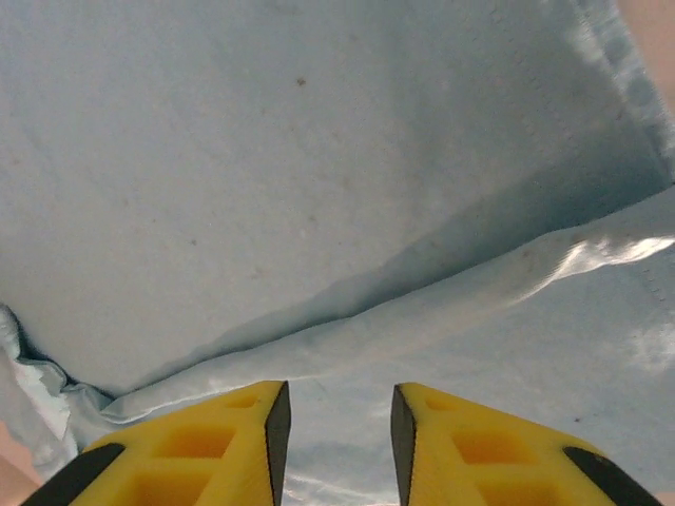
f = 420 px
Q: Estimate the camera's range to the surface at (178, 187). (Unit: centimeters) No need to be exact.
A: That's 16 centimeters.
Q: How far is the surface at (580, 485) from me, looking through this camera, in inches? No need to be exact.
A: Roughly 2 inches from the viewpoint.
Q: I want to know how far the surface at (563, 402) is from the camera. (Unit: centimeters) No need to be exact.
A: It's 15 centimeters away.
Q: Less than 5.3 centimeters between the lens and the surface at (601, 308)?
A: No
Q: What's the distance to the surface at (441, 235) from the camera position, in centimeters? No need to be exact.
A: Its depth is about 13 centimeters.
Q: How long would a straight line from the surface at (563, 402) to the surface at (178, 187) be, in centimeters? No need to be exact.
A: Around 17 centimeters, point to point.
